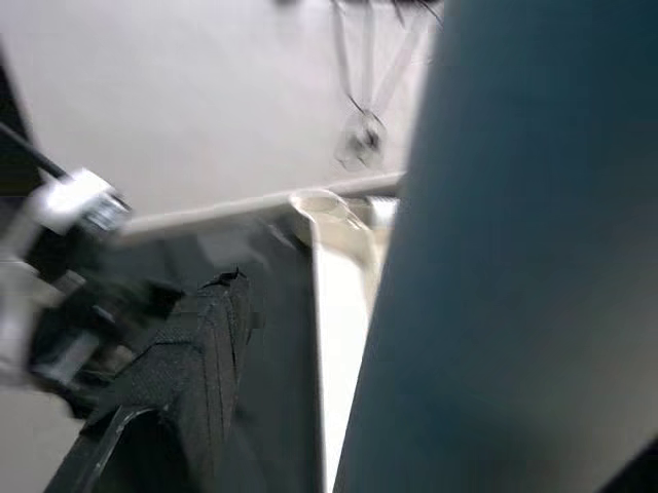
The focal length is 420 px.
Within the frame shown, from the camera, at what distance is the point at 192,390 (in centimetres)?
6.5

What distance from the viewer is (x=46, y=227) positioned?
0.19m

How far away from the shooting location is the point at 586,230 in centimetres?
4.3

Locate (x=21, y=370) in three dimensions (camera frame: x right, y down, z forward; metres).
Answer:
(-0.178, 0.075, 0.239)

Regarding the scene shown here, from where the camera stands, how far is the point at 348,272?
36.9 centimetres

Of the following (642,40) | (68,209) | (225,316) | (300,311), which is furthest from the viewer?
(300,311)

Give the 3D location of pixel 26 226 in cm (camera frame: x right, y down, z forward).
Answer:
(-14.0, -0.6, 19.1)

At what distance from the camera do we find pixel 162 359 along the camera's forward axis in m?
0.07

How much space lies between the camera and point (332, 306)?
33.0cm

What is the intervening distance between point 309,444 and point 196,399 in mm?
209

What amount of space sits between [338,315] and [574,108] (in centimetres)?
29.4

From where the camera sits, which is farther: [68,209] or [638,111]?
[68,209]

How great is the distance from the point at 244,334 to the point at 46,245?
0.16 m

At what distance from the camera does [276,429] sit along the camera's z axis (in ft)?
0.84

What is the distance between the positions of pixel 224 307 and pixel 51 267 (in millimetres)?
166

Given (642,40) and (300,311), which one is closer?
(642,40)

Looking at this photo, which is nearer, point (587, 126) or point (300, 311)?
point (587, 126)

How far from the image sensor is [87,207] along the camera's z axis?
199 millimetres

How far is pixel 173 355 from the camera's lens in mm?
68

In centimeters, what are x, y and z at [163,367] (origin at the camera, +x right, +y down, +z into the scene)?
(-2.6, 2.0, 6.6)

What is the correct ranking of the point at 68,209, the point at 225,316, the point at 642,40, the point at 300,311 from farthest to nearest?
the point at 300,311
the point at 68,209
the point at 225,316
the point at 642,40

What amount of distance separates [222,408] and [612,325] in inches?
2.44

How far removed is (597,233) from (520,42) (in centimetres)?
2.1
